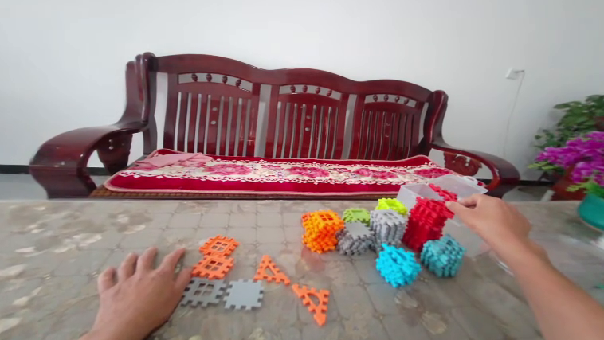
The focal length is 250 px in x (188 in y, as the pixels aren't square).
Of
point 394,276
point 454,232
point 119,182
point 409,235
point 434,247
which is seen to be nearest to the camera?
point 394,276

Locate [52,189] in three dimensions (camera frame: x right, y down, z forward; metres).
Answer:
(-0.768, 0.076, 0.827)

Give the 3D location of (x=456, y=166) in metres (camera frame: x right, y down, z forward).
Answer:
(0.880, -0.027, 1.393)

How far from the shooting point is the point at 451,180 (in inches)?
28.48

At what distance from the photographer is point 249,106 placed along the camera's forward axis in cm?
129.8

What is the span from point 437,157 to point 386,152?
0.33m

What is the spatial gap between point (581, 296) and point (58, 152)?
1.15m

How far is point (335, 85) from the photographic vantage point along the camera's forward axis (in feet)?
4.34

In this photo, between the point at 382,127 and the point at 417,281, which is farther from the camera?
the point at 382,127

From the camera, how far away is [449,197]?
471mm

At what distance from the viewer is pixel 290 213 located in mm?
612

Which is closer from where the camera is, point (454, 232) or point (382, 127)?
point (454, 232)

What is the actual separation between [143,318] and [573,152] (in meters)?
1.02

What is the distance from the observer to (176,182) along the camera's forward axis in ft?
3.03

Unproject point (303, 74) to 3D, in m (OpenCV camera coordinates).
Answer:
(0.013, -0.682, 1.280)

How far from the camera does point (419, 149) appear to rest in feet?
5.13

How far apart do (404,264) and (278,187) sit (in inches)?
23.99

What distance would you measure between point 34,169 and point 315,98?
3.788ft

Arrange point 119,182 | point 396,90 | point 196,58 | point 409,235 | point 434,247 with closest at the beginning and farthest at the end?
point 434,247, point 409,235, point 119,182, point 196,58, point 396,90

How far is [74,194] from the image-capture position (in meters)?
0.85

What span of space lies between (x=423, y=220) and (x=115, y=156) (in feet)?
3.77

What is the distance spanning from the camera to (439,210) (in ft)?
1.54

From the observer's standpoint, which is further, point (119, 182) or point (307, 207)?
point (119, 182)
